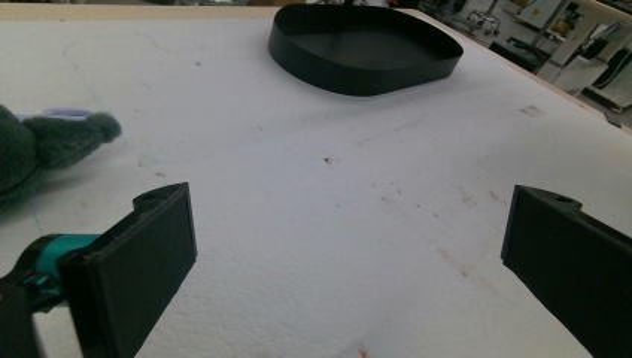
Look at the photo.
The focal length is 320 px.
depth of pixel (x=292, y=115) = 277 millimetres
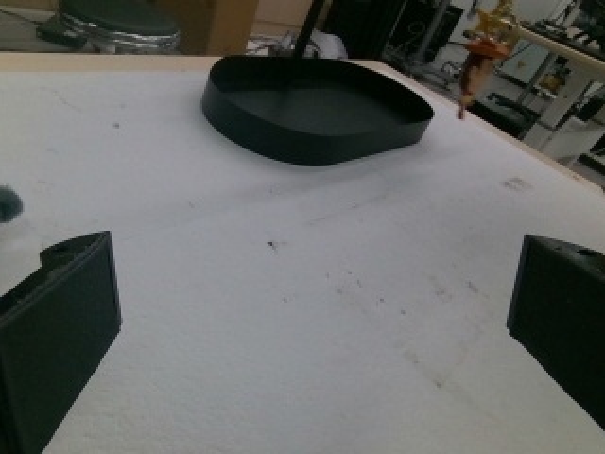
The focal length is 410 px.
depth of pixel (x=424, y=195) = 382 millimetres
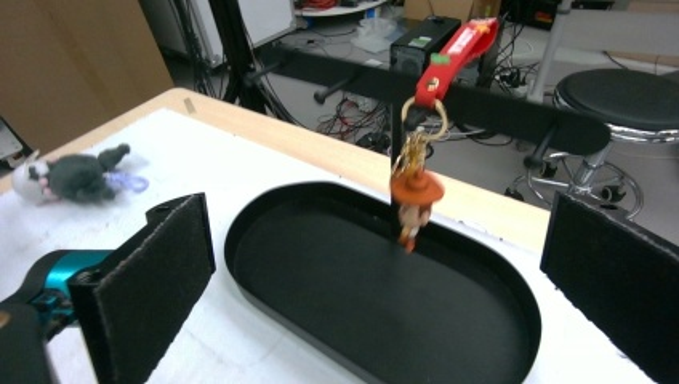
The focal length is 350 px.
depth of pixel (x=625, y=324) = 71 millimetres
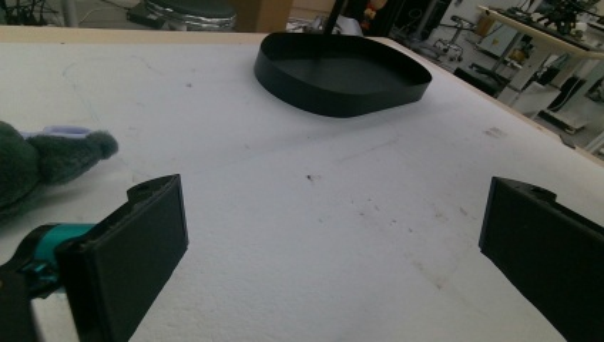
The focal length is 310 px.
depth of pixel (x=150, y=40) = 354 millimetres
